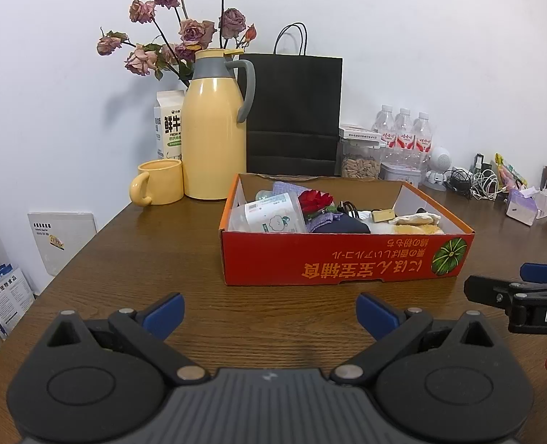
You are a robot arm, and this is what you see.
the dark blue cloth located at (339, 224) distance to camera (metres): 0.336
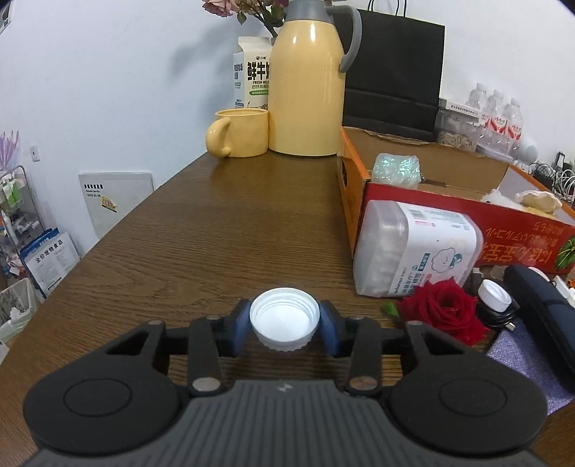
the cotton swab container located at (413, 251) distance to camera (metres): 0.151
